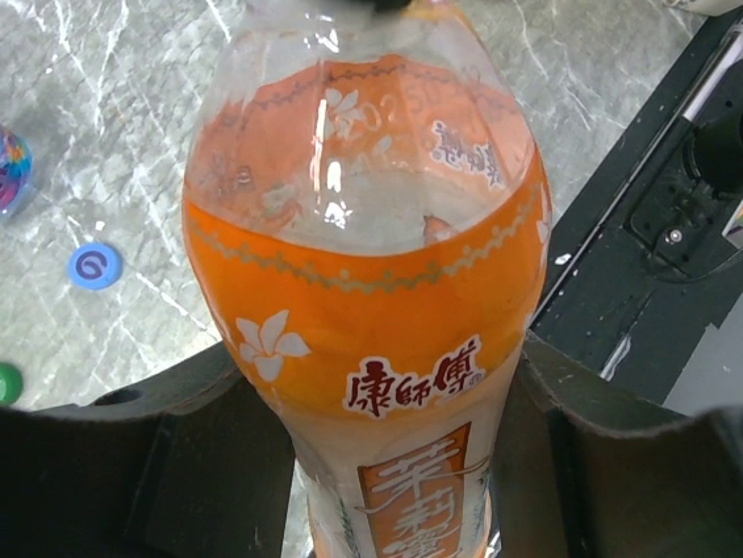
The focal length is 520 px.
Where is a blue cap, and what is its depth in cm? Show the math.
Pixel: (95, 267)
Endpoints: (67, 267), (121, 267)
Span in the image = 121 - 67 = 54 px
Real span ~ 3.4 cm
Distance from the camera = focal length * real span / span in the image = 520 * 3.4 / 54 = 32.7 cm
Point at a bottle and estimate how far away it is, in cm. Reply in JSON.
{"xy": [370, 212], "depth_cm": 6.2}
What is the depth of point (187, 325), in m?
0.353
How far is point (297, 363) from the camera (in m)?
0.067
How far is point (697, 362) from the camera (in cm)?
40.3
